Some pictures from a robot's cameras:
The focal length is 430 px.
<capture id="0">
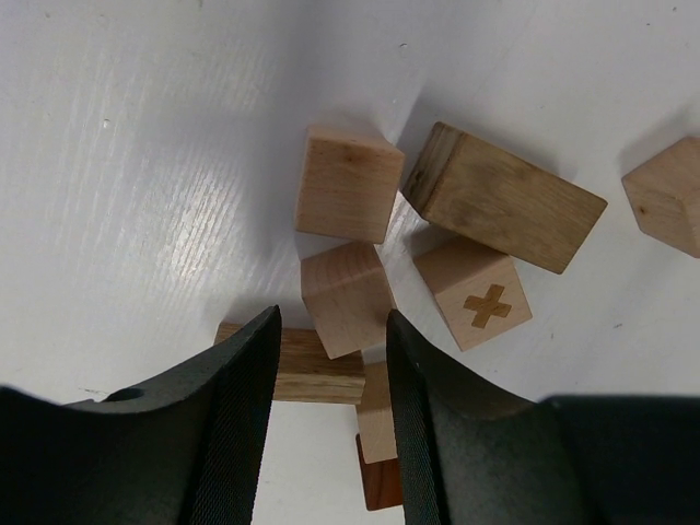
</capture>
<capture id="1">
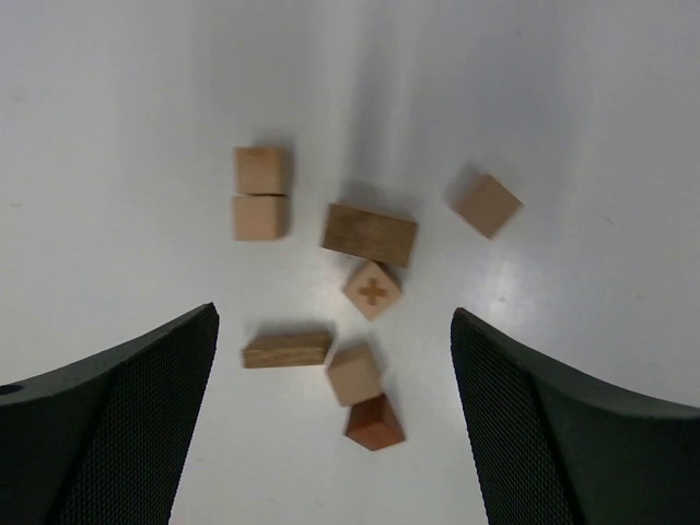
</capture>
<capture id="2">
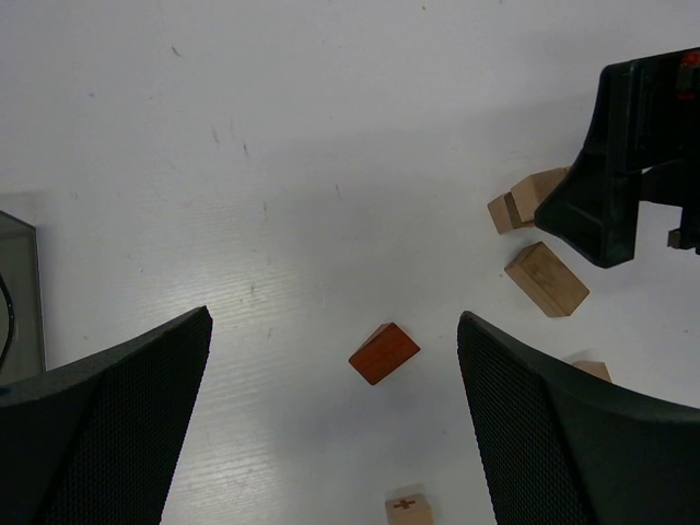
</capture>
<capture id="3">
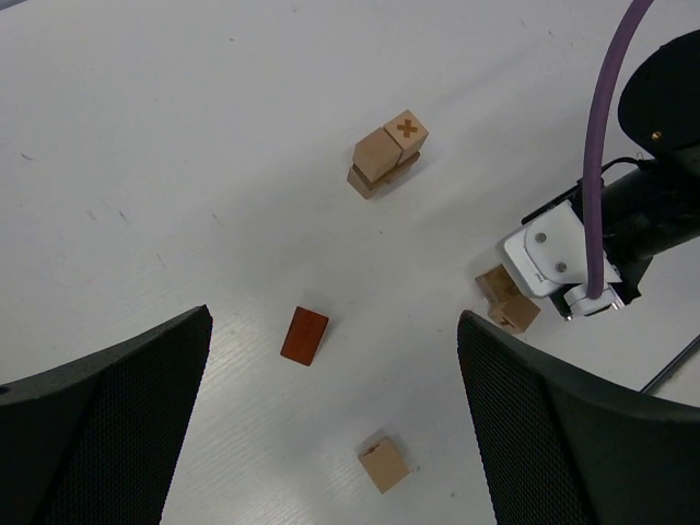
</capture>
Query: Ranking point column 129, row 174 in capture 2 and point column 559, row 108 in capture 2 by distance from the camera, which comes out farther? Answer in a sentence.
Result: Point column 559, row 108 in capture 2 lies farther out.
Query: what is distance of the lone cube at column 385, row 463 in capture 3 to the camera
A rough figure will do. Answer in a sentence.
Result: I'd say 356 mm.
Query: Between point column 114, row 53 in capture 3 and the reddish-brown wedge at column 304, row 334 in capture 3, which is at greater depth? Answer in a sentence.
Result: Point column 114, row 53 in capture 3 is the more distant one.
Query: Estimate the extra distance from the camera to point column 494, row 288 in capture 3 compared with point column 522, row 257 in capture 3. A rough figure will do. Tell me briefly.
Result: Close to 156 mm.
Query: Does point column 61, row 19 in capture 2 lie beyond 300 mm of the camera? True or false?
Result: true
